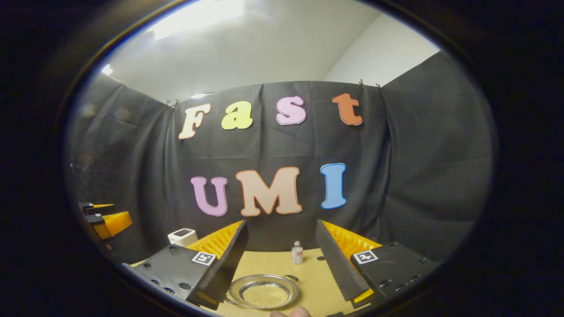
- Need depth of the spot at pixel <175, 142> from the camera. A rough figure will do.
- Approximately 0.83 m.
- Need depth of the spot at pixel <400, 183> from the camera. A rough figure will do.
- Approximately 0.74 m.
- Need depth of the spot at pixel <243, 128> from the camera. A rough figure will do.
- Approximately 0.88 m.
